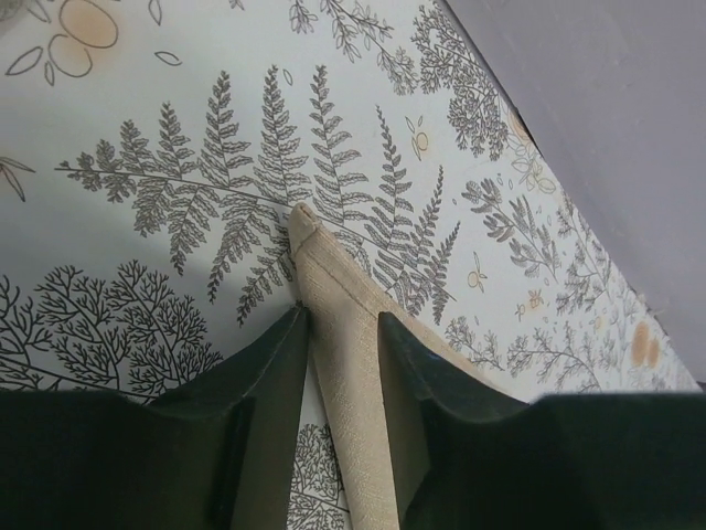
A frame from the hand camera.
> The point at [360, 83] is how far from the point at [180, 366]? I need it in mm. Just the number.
118
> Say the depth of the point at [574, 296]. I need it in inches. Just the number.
11.3
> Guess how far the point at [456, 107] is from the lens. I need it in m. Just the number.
0.198
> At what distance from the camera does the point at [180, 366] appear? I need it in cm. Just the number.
12.9
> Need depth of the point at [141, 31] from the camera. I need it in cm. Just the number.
11.6
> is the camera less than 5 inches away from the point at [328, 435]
no
